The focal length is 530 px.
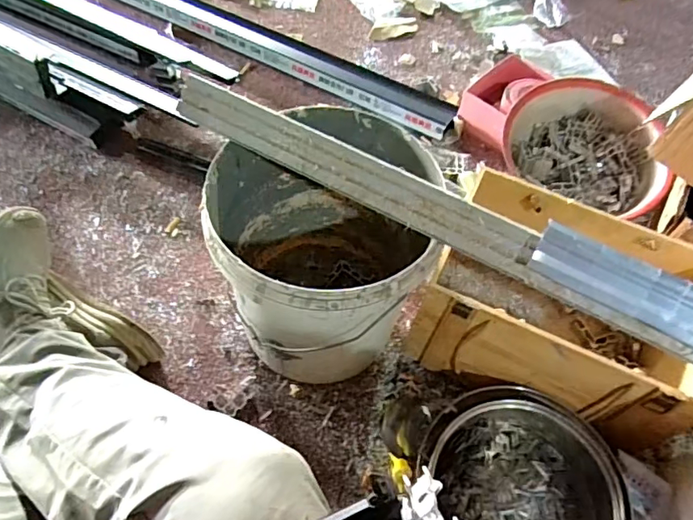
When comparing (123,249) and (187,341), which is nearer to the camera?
(187,341)

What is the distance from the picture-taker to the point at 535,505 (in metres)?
0.723

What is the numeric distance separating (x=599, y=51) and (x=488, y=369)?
111.3cm

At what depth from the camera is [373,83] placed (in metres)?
1.243

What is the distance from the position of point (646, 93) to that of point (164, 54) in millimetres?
1184

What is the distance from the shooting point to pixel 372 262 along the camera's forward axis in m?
0.907

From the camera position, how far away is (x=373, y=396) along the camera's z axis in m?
0.827

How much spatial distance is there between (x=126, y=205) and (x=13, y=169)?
0.250m

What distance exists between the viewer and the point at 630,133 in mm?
1006

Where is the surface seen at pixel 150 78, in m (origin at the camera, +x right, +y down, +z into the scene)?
(-0.445, -0.412, 1.203)

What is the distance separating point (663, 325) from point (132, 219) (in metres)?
0.862

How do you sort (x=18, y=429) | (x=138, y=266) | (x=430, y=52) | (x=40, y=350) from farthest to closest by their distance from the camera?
1. (x=430, y=52)
2. (x=138, y=266)
3. (x=40, y=350)
4. (x=18, y=429)

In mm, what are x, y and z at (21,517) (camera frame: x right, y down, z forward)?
(-322, 255, 524)

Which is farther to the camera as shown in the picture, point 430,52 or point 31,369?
point 430,52

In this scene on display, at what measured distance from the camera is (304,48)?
51.68 inches

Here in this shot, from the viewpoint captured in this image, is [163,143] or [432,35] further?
[432,35]

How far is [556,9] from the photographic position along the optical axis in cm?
151.0

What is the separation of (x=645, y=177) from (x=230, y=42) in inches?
38.02

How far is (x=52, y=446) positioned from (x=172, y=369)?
0.301 meters

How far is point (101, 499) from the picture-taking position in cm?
46.4

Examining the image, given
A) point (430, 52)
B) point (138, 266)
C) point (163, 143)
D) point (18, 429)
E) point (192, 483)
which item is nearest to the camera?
point (192, 483)

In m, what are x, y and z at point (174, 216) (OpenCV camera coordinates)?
(-0.325, -0.082, 0.999)

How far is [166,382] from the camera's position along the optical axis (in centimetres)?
81.5
